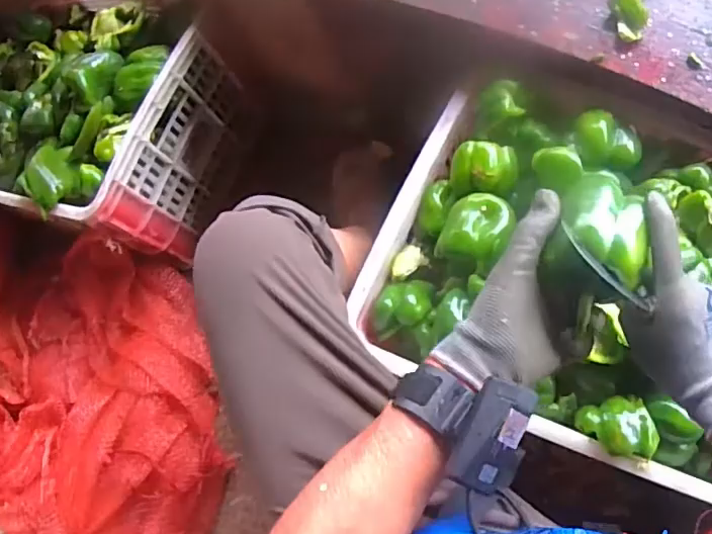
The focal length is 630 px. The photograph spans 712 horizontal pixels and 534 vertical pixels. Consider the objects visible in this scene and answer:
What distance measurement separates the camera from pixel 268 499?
481 mm

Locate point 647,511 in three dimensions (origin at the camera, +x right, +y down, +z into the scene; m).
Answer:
(0.395, 0.336, 0.741)

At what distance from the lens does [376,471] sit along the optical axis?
0.370 m

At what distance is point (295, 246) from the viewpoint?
0.554 metres

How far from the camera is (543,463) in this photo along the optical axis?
828 mm

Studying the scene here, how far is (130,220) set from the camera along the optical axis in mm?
888

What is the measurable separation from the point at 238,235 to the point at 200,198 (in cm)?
50.0

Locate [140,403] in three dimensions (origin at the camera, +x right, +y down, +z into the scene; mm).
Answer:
(-351, 187, 934)

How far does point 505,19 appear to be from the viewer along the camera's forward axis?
611 mm

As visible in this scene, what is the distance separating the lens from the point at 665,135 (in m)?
0.591

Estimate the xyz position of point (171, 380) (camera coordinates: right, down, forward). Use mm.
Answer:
(-299, 157, 955)

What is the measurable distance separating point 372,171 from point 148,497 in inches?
23.60

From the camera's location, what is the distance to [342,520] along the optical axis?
35.3 cm

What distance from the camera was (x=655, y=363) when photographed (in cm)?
39.5
